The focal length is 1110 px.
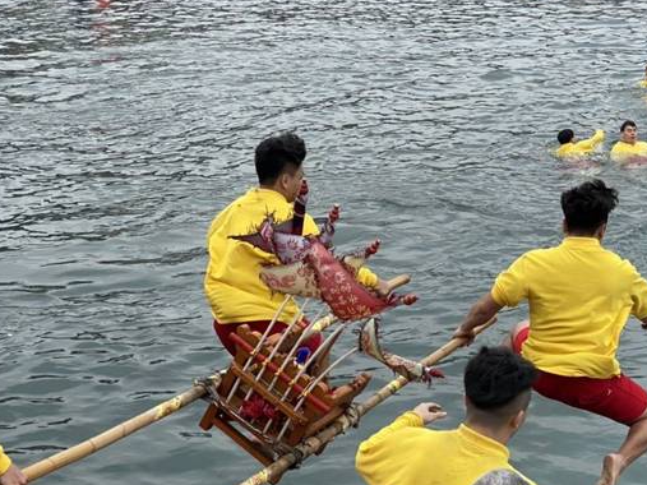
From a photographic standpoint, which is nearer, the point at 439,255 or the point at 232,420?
the point at 232,420

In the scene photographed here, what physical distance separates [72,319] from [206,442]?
9.67ft

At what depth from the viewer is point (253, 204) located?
756 cm

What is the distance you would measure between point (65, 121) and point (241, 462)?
11.5 meters

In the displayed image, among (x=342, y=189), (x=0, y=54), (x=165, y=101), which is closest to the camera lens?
(x=342, y=189)

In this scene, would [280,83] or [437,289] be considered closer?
[437,289]

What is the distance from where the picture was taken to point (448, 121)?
62.1 feet

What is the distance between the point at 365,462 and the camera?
16.9ft

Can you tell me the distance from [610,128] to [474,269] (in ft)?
21.8

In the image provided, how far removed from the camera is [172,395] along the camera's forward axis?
403 inches

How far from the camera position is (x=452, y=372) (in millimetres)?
10654

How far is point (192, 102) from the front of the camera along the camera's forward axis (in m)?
20.6

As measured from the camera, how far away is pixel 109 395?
10296 mm

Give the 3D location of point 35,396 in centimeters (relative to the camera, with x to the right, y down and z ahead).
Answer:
(-263, 141, 1026)

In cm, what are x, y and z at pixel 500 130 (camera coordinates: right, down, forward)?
(292, -184, 1829)

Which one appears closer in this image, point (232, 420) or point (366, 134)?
point (232, 420)

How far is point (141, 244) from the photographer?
1387cm

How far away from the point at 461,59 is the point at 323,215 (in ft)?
32.4

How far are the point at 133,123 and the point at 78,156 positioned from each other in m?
2.05

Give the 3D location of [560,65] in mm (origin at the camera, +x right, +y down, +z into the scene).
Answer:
(4862, -3620, 22746)

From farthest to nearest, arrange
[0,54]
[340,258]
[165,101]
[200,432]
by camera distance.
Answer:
[0,54] > [165,101] > [200,432] > [340,258]

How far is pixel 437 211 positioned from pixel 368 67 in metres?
9.00

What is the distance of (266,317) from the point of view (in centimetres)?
759
